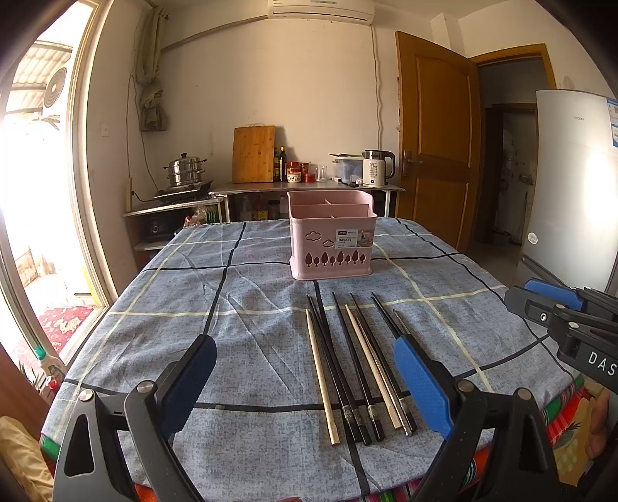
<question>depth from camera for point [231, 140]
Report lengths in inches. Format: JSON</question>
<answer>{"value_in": 60.6}</answer>
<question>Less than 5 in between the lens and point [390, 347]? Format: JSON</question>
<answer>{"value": false}</answer>
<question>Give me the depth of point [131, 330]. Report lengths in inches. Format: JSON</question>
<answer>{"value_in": 10.8}</answer>
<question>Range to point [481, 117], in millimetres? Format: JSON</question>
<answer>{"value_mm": 1210}</answer>
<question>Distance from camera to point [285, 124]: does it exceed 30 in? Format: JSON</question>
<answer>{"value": true}</answer>
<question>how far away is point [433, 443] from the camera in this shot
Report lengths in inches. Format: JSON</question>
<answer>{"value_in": 5.8}</answer>
